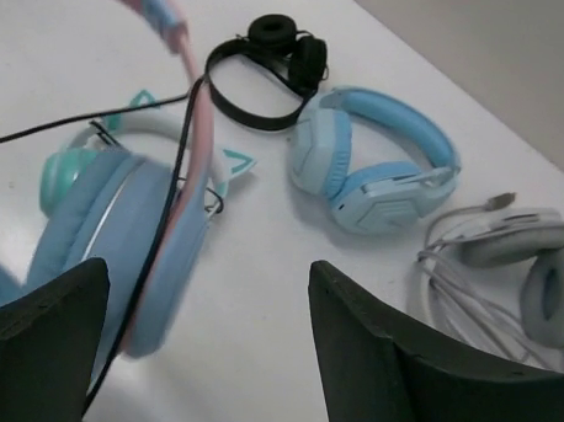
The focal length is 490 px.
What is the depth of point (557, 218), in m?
0.522
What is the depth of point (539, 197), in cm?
66.4
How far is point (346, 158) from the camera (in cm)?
51.0
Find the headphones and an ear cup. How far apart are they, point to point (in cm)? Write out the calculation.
Headphones: at (276, 46), depth ≈ 64.2 cm
Ear cup: at (557, 300), depth ≈ 51.4 cm
Difference in the image plane ≈ 42.8 cm
Depth difference = 64.2 − 51.4 = 12.8 cm
Total distance = √(difference in the image plane² + depth difference²) = √(42.8² + 12.8²) = 44.7 cm
